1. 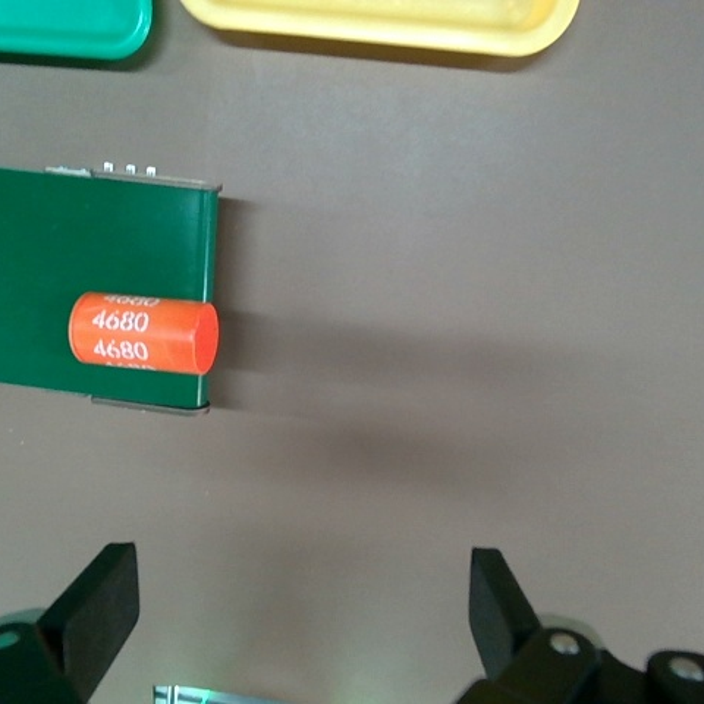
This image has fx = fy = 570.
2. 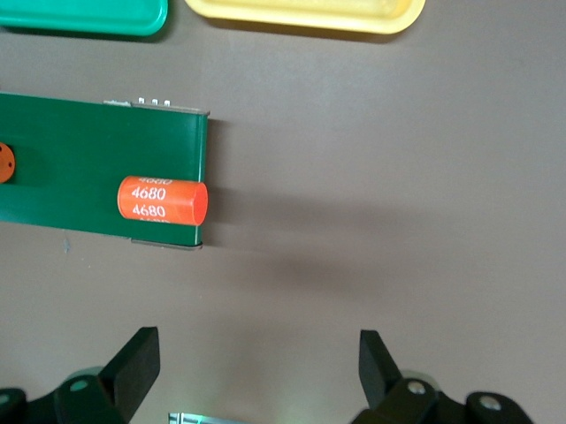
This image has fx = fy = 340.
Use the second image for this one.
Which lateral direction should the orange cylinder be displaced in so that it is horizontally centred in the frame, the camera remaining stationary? right
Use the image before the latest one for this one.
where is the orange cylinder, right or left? left
